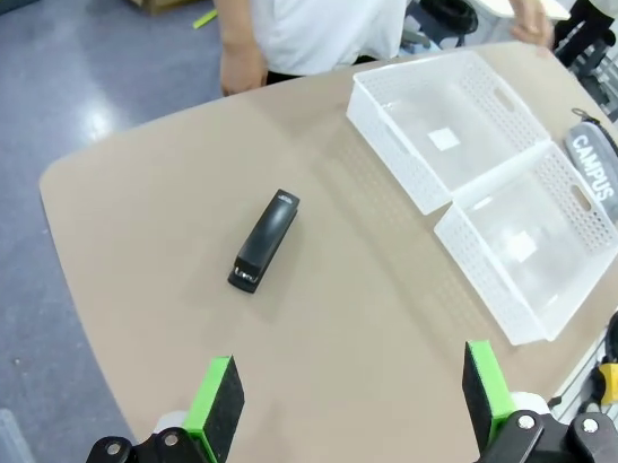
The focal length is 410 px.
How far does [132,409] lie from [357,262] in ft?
0.992

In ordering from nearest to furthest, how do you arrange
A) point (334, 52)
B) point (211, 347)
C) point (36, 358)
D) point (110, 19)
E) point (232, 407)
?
point (232, 407), point (211, 347), point (334, 52), point (36, 358), point (110, 19)

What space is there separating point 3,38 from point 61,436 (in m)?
2.097

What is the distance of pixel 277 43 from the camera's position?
0.681 m

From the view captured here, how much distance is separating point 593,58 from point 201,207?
11.398 ft

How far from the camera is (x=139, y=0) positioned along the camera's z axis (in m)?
1.908

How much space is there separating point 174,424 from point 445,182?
549 mm

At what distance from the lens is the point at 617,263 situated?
614 mm

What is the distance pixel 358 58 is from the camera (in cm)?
76.6

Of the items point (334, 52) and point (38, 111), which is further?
point (38, 111)

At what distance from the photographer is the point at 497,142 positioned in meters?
0.657

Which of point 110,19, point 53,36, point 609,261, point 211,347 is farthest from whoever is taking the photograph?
point 110,19

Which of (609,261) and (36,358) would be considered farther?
(36,358)

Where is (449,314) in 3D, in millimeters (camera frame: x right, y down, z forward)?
(175, 103, 485)

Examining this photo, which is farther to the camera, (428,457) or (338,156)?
(338,156)

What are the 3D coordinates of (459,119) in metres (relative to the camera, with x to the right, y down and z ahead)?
(0.258, -0.195, 0.657)

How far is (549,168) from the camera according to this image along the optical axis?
609 mm

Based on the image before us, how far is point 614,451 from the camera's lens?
65 millimetres

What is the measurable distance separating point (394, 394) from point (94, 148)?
474mm

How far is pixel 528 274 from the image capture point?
54.3cm

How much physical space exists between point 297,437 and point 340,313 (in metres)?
0.146

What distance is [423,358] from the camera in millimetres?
451

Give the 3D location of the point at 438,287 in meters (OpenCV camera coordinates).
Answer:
(0.165, 0.070, 0.498)
